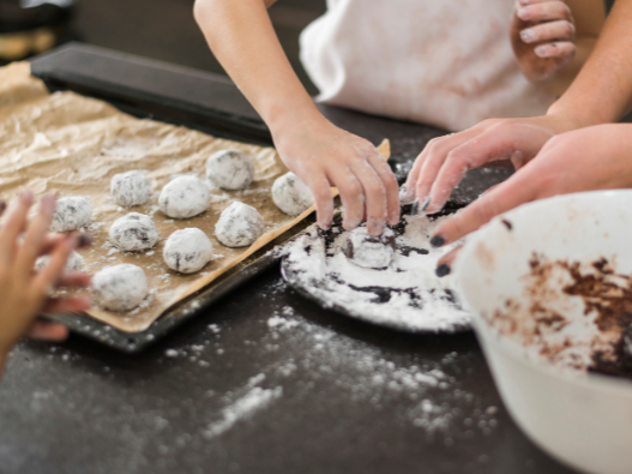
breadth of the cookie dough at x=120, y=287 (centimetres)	3.7
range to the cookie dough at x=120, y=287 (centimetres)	53.7
